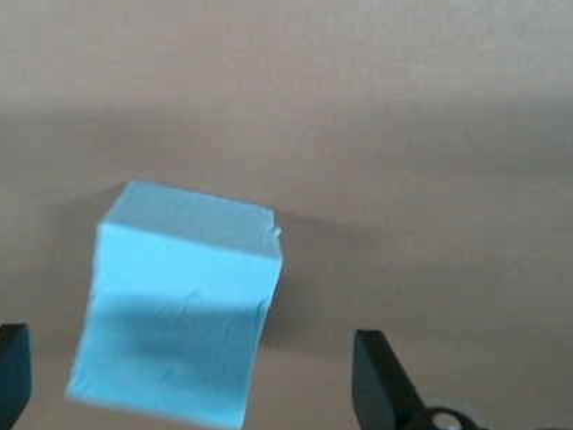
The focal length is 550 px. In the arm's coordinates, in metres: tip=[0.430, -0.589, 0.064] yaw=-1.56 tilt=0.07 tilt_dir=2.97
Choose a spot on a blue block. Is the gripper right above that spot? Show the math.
Blue block: pixel (182, 325)
Spot straight below the gripper: (194, 346)
Error right in the picture ≈ -0.004 m
Error up in the picture ≈ 0.007 m
Picture right, in the arm's axes = (cos(yaw), sin(yaw)) = (cos(-1.56), sin(-1.56)) = (0.011, -1.000)
Picture up, in the arm's axes = (-sin(yaw), cos(yaw)) = (1.000, 0.011)
Move = error right * picture right + error up * picture up = -0.004 * (0.011, -1.000) + 0.007 * (1.000, 0.011) = (0.007, 0.004) m
Goal = tip + move = (0.430, -0.589) + (0.007, 0.004) = (0.437, -0.585) m
Distance to move = sqrt(0.007^2 + 0.004^2) = 0.008 m
Lined up (within 0.02 m)? 0.008 < 0.02, so yes
